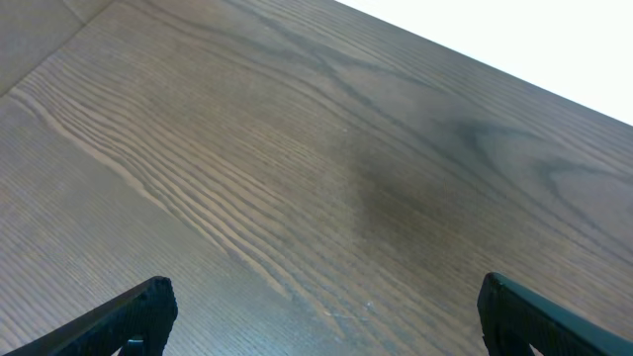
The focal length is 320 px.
camera depth of the spot at pixel <132, 301>:
7.9 centimeters.
camera depth of the spot at pixel <270, 125>:
37.3 centimeters.
camera depth of the spot at pixel <440, 188>:
33.4 centimeters.
camera depth of the spot at pixel <410, 34>:
41.2 centimeters.
camera depth of the spot at pixel <388, 20>:
41.9 centimeters.
